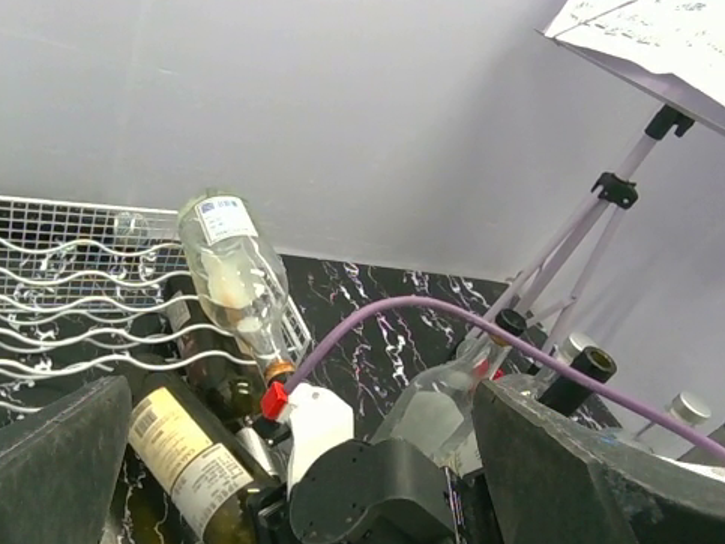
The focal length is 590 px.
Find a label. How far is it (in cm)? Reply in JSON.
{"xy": [224, 218], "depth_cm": 59.6}
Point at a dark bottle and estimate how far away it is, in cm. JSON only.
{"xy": [191, 453], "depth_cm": 47.8}
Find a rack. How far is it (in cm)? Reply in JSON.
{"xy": [5, 301], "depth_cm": 65.2}
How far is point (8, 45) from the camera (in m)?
0.649
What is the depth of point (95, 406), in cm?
12.6
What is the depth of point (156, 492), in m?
0.563
